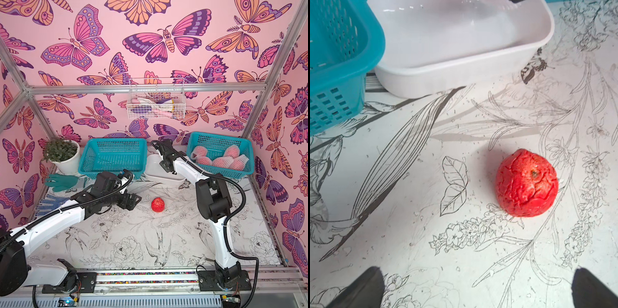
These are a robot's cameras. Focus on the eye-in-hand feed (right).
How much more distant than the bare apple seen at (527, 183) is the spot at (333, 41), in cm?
6.3 centimetres
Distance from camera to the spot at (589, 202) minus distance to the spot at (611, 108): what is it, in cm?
-6.1 centimetres
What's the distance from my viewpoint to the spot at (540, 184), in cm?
20.0 centimetres
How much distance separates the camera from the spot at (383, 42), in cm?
17.4 centimetres
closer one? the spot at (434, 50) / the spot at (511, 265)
The spot at (511, 265)
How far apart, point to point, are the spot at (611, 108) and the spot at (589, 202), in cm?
16.1 centimetres
